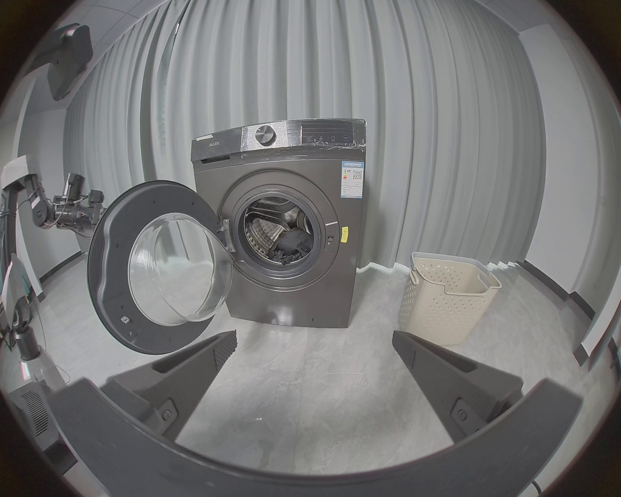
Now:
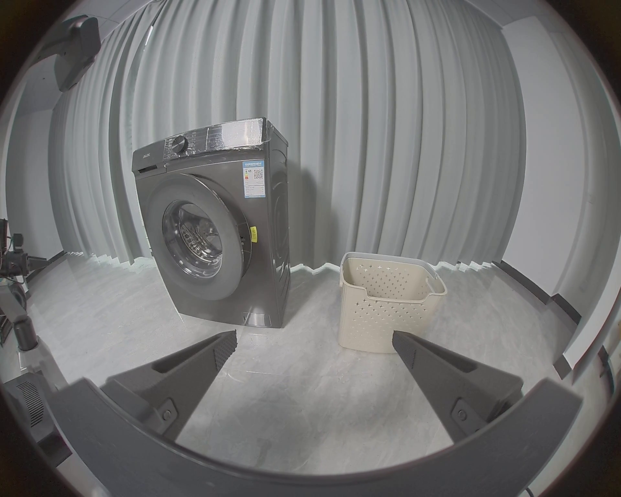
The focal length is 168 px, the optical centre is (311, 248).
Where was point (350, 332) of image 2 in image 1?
[420, 326]
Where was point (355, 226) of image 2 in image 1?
[401, 228]
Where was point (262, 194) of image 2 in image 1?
[359, 195]
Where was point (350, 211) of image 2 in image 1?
[398, 212]
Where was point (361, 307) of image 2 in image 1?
[436, 302]
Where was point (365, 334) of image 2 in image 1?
[433, 327]
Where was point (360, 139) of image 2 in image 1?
[410, 144]
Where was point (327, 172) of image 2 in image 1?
[378, 175]
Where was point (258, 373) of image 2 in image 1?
[335, 374]
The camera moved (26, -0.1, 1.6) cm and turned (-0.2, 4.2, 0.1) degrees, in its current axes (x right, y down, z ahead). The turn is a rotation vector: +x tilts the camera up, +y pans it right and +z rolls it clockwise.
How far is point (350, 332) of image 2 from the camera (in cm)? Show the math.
Match in image 1: (420, 326)
Lens distortion: too large to triangulate
Depth by eye ≈ 60.5 cm
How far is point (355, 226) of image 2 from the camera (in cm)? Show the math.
Match in image 1: (401, 228)
Lens distortion: too large to triangulate
Depth by eye ≈ 114.5 cm
